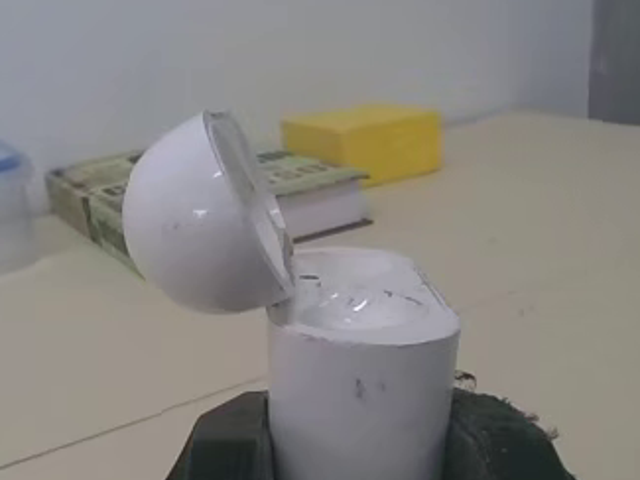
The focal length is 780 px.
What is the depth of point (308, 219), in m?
0.51
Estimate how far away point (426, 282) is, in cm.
8.6
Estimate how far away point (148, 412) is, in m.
0.31
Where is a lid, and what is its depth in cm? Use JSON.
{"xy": [201, 223], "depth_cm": 7.3}
